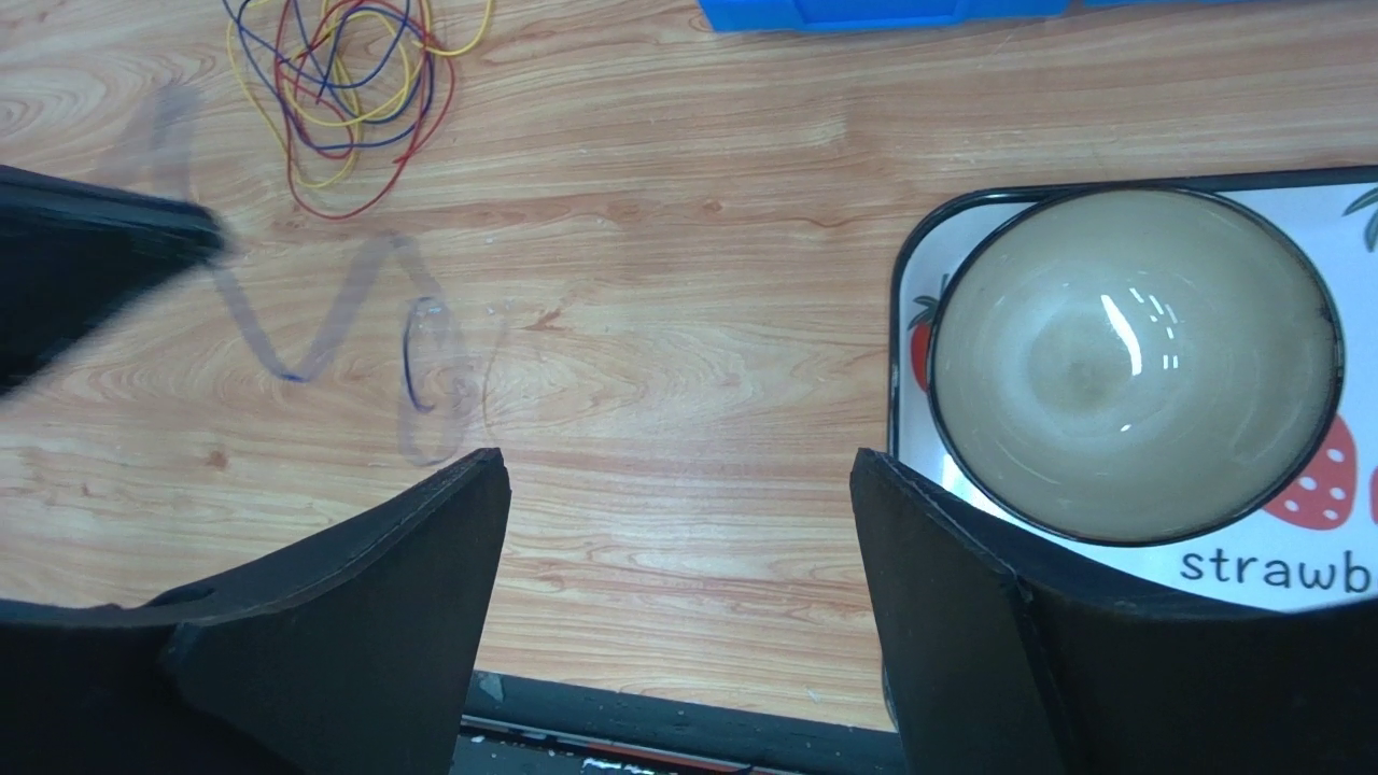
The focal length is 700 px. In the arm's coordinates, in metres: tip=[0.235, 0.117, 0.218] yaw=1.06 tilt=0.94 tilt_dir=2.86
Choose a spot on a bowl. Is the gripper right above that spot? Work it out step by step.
Bowl: at (1132, 355)
Going straight down, the gripper lands at: (804, 426)
Error right in the picture ≈ 0.139 m
Error up in the picture ≈ 0.031 m
Picture right, in the arm's axes = (cos(yaw), sin(yaw)) = (cos(1.06), sin(1.06)) = (0.489, 0.872)
Picture up, in the arm's axes = (-sin(yaw), cos(yaw)) = (-0.872, 0.489)
Move = error right * picture right + error up * picture up = 0.139 * (0.489, 0.872) + 0.031 * (-0.872, 0.489) = (0.041, 0.136) m
Target = tip + move = (0.235, 0.117) + (0.041, 0.136) = (0.276, 0.253) m
Distance to move = sqrt(0.041^2 + 0.136^2) = 0.142 m
Lined up (within 0.02 m)? 0.142 >= 0.02, so no
